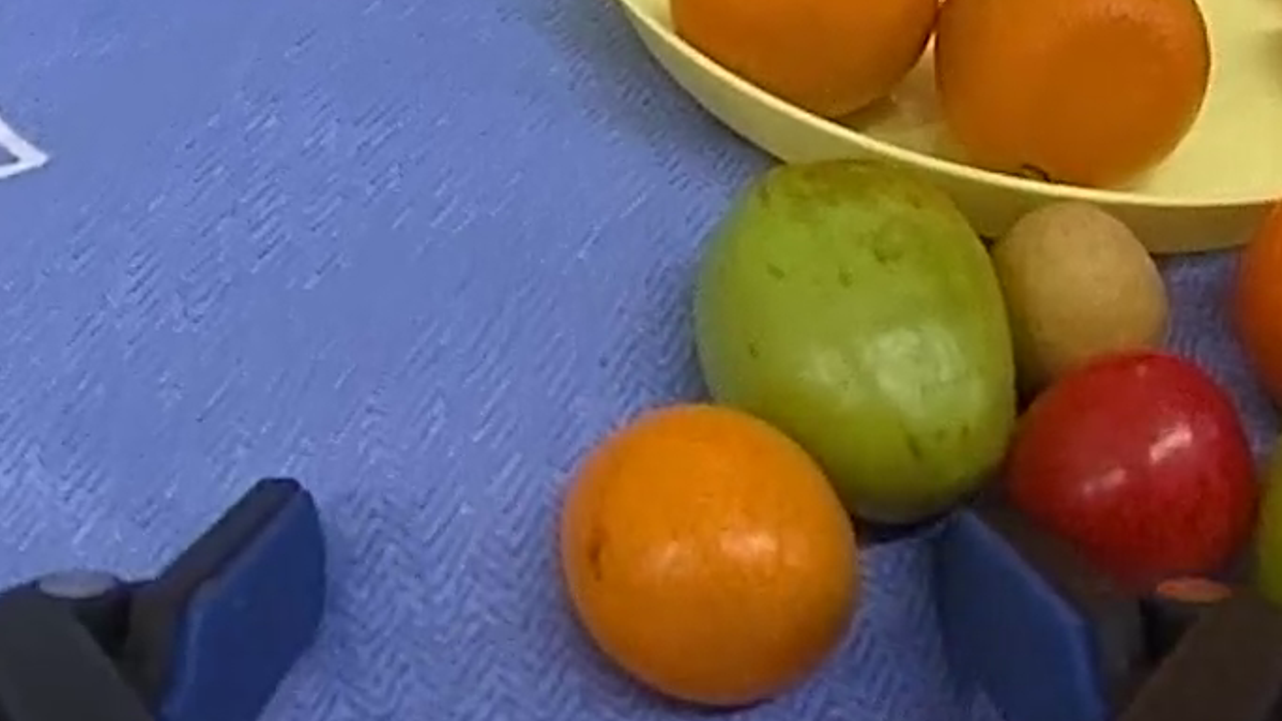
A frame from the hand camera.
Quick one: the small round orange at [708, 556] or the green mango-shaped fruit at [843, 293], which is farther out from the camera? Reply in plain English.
Farther: the green mango-shaped fruit
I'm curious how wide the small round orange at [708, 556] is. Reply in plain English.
30 mm, roughly.
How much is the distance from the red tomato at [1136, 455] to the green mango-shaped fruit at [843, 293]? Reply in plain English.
That's roughly 39 mm.
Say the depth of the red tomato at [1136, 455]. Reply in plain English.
145 mm, roughly.
